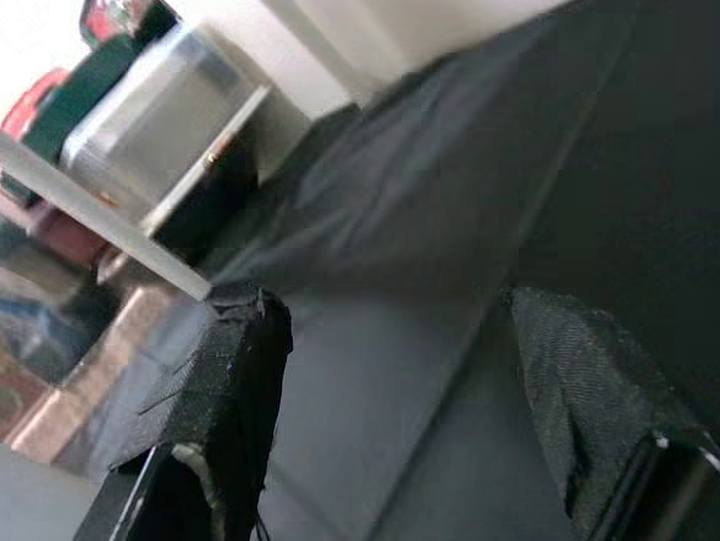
Pixel [552, 325] is at a depth of 8 cm.
The camera sees pixel [98, 108] at a depth of 78 cm.
Seen from the camera, pixel [631, 495] lies at a depth of 6 cm.
The distance from the camera to pixel [182, 81] comes out to 77 cm.
Pixel [675, 391] has a depth from the camera of 6 cm.
